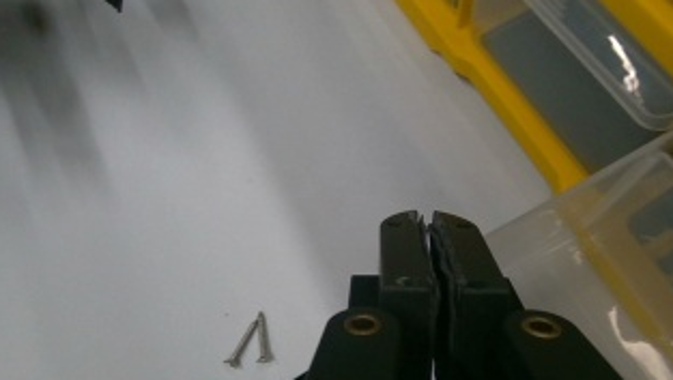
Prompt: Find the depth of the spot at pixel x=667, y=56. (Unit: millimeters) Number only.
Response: 131

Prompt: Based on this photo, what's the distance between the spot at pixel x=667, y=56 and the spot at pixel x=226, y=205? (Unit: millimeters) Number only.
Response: 207

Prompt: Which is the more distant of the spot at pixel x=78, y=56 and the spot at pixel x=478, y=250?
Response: spot at pixel x=78, y=56

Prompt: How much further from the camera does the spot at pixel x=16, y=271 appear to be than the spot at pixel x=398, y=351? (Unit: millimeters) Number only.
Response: 199

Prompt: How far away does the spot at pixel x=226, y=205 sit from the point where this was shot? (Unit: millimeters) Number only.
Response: 259

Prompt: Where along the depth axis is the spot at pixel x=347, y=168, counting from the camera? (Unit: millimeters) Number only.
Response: 257

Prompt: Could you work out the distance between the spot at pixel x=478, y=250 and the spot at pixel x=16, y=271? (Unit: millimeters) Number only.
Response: 267

